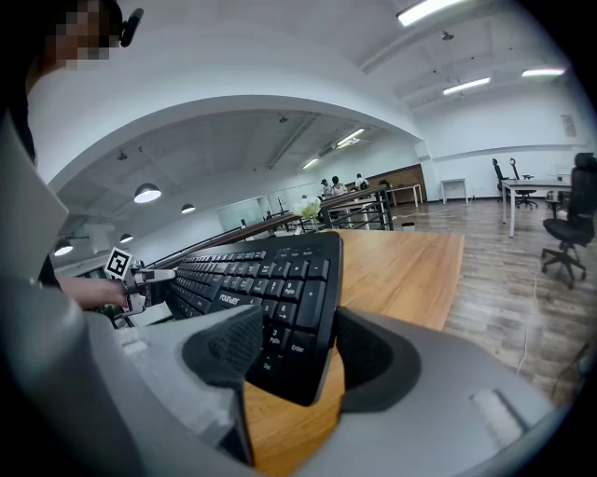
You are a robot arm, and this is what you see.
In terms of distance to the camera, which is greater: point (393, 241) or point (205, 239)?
point (205, 239)
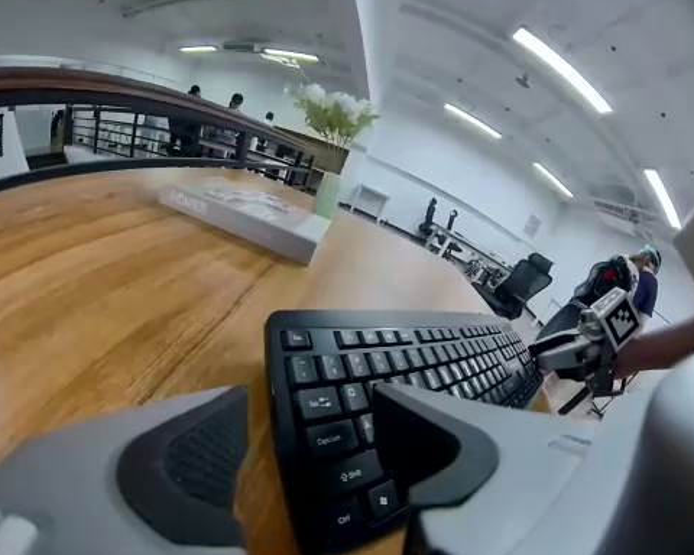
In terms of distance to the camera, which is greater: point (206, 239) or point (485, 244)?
point (485, 244)
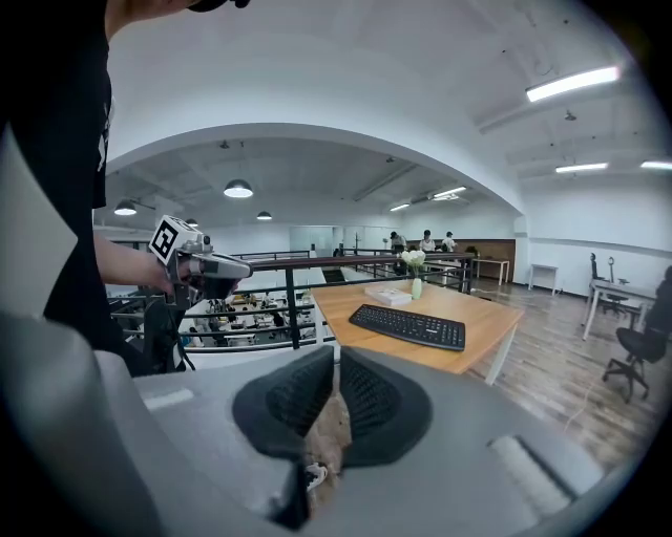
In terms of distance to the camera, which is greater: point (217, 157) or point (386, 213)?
point (386, 213)
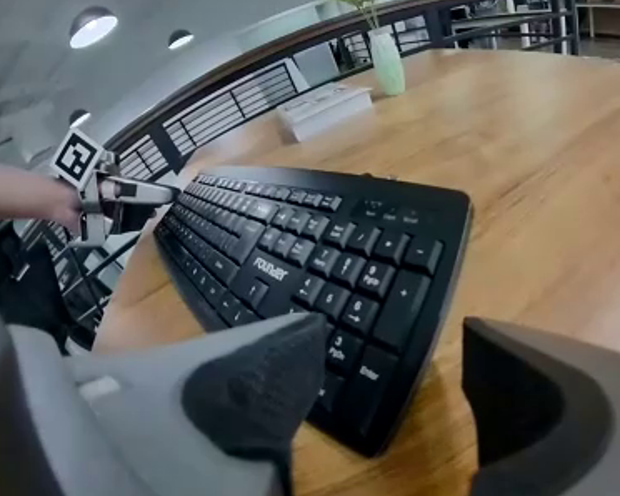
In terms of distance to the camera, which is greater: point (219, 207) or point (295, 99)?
point (295, 99)
